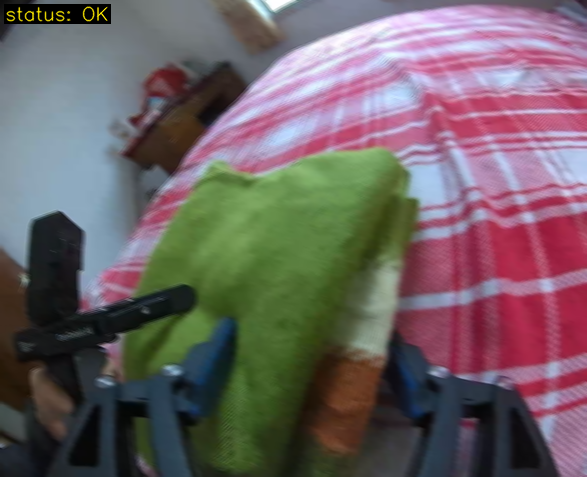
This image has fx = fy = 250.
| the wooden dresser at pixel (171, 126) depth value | 148.7 cm. |
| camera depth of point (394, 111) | 22.3 cm. |
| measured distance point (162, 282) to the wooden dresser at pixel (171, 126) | 172.6 cm. |
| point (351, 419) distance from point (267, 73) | 119.9 cm. |
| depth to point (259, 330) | 9.4 cm. |
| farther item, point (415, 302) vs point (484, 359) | Point (415, 302). |
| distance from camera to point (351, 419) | 7.1 cm. |
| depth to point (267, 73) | 94.1 cm. |
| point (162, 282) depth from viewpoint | 18.0 cm. |
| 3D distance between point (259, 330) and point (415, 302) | 7.6 cm. |
